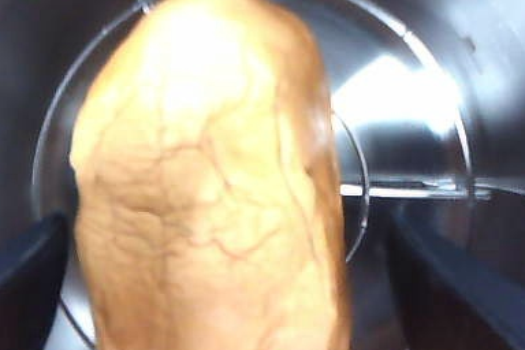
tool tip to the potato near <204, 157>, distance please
It's 2.7 centimetres.
